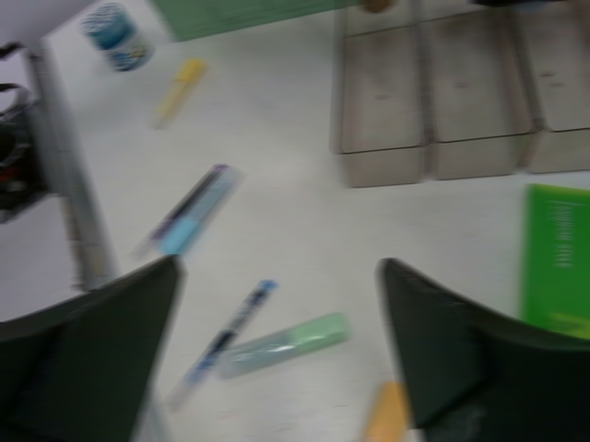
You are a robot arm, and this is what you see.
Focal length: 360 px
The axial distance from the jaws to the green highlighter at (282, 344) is 3.2 cm.
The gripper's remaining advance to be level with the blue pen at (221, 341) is 4.4 cm.
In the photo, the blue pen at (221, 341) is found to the left of the gripper.
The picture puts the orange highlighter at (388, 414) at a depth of 25.6 cm.
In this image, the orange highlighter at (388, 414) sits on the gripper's right.
